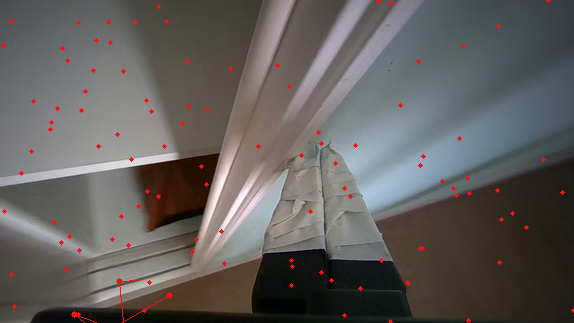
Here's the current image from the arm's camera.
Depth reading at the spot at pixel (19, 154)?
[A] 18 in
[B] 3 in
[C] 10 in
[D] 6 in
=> C
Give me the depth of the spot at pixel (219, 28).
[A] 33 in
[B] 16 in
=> B
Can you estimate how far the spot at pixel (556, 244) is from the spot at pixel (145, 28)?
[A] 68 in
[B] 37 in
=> A
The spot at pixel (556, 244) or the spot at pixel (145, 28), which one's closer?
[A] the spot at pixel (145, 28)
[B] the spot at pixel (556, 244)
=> A
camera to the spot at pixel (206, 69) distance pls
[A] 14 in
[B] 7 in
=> A
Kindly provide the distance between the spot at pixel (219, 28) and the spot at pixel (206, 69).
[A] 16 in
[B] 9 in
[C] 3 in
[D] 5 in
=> C
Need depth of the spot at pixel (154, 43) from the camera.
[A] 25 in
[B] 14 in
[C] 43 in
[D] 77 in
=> B
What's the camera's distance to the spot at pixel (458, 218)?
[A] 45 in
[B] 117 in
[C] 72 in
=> A
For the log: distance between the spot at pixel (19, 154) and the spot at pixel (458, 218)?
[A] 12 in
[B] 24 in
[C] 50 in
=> C
